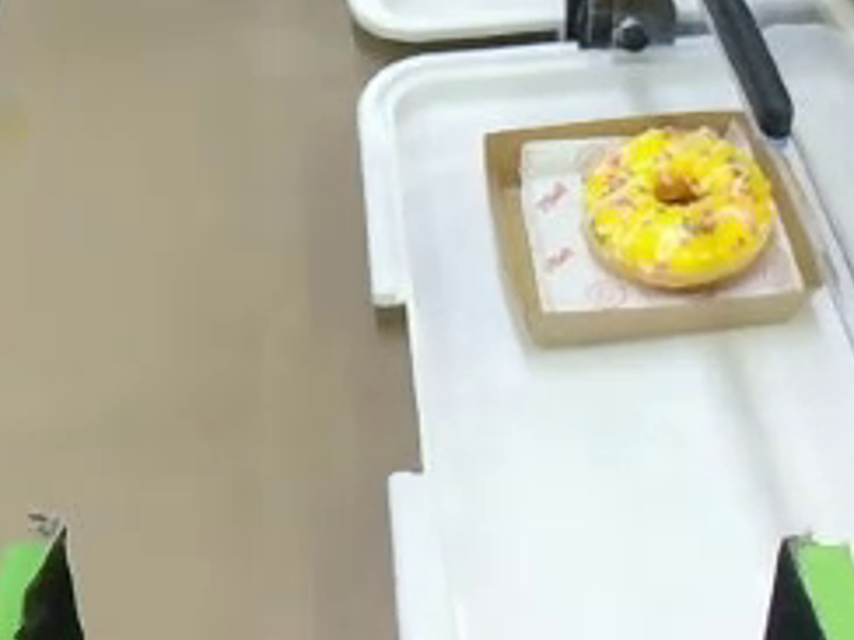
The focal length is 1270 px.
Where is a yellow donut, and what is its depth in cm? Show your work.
Location: (680, 204)
Opposite edges: (586, 209), (771, 209)
Apparent size = 771 - 586 = 185 px
True size ~ 9.2 cm
Distance from the camera = focal length * true size / apparent size = 1270 * 9.2 / 185 = 63.2 cm
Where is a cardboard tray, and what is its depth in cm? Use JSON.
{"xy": [708, 309], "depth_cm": 57.5}
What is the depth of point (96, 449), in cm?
57.1
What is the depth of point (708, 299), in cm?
58.1
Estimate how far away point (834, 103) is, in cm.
41.4
